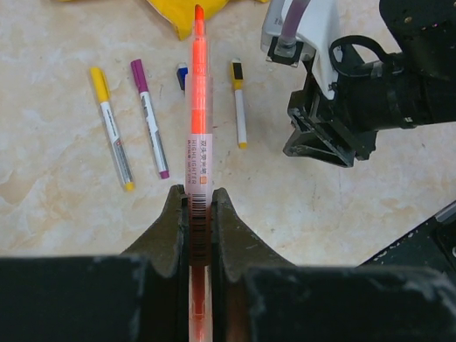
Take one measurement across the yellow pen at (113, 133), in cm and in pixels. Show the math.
Physical size ~ 14.0 cm
Opposite edges: (95, 67), (129, 190)
Size in pixels = sqrt((129 - 95)**2 + (190 - 67)**2) = 128 px
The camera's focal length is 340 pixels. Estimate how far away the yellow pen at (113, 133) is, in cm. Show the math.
Distance = focal length * physical size / size in pixels = 340 * 14.0 / 128 = 37.2 cm
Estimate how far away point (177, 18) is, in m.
0.397
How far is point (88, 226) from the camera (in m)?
0.344
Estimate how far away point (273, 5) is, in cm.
24.3
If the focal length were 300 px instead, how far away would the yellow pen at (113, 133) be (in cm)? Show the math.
Distance = focal length * physical size / size in pixels = 300 * 14.0 / 128 = 32.8 cm
